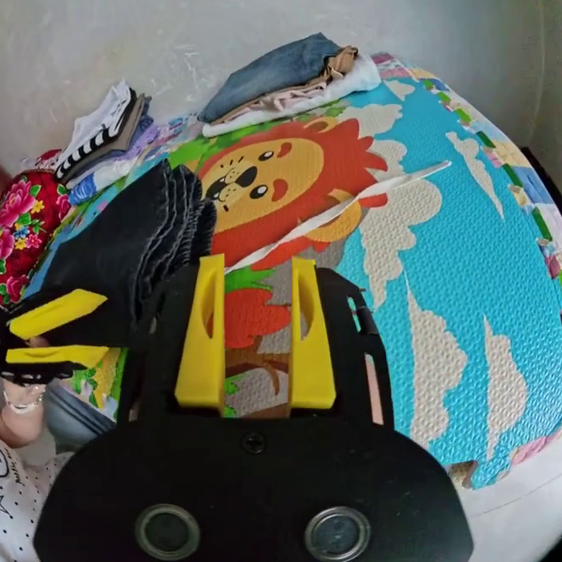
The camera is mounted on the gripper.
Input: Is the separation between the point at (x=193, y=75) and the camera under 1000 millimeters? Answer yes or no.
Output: yes
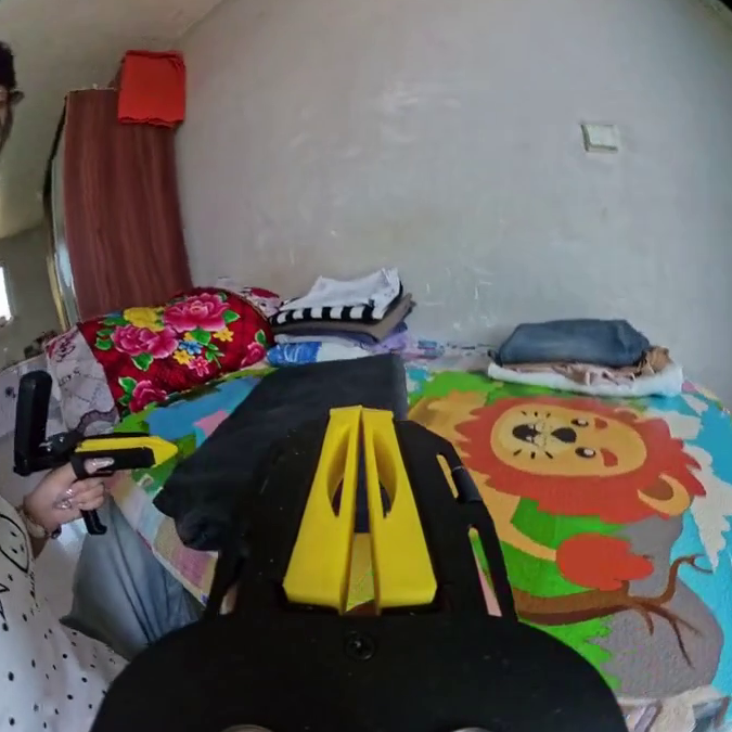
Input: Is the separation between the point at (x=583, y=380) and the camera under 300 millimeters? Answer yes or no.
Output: no
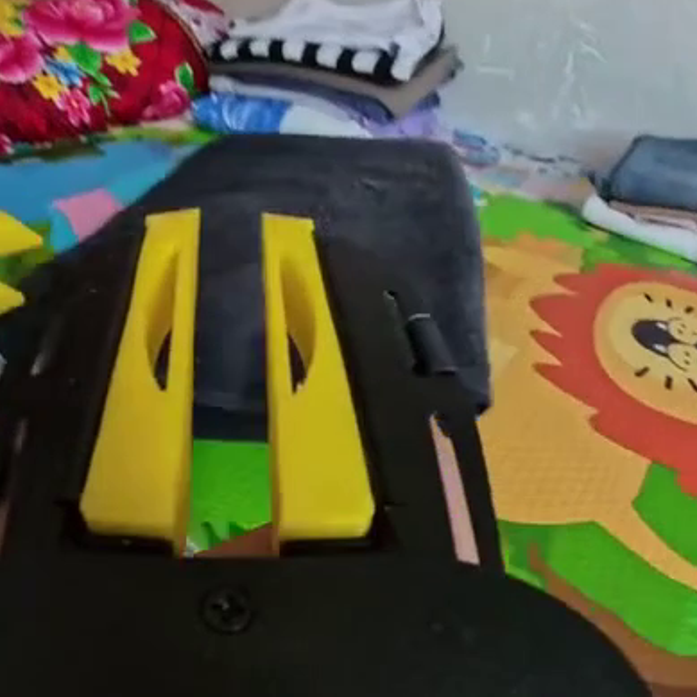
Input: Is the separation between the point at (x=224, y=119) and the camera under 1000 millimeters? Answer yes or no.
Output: yes
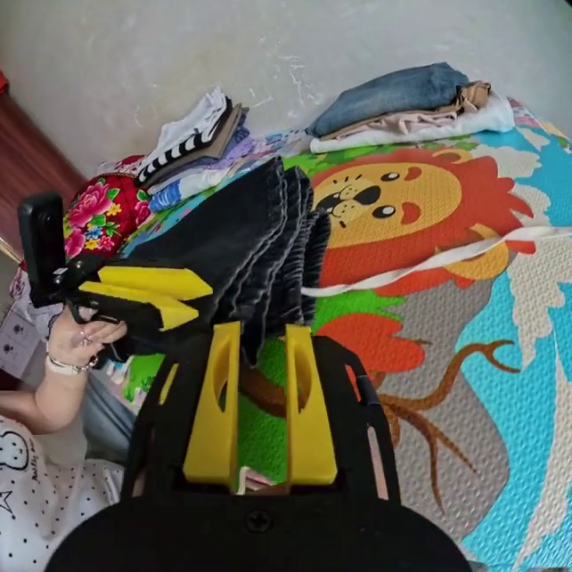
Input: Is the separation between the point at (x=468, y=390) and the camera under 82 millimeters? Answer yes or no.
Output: no
